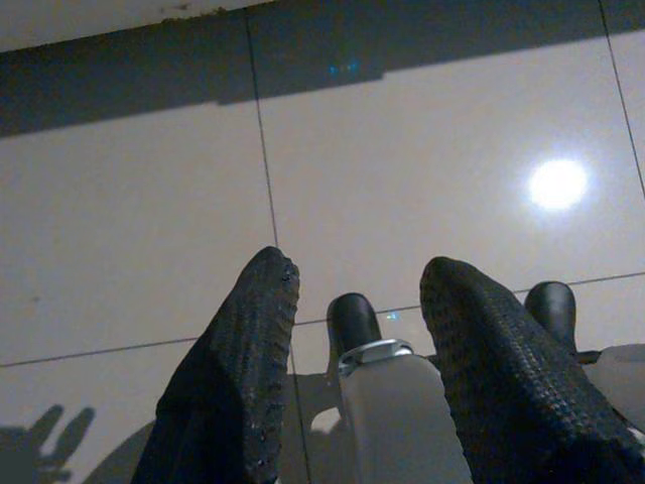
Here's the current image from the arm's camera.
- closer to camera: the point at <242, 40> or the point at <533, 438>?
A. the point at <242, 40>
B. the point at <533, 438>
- B.
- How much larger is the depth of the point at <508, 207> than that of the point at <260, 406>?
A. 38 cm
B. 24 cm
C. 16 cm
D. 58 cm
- D.
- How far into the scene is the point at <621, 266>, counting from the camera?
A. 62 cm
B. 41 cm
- A.
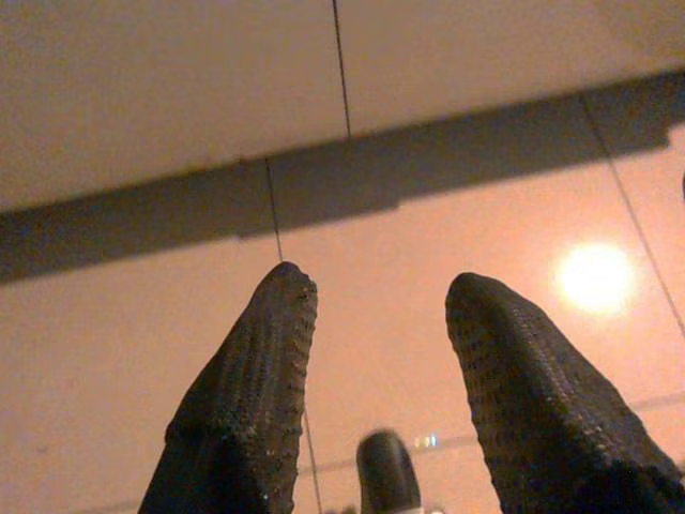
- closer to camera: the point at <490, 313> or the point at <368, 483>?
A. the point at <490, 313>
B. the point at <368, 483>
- A.
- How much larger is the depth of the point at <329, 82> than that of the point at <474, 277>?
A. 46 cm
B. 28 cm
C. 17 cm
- A.
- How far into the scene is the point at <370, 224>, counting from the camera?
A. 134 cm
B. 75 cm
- B.
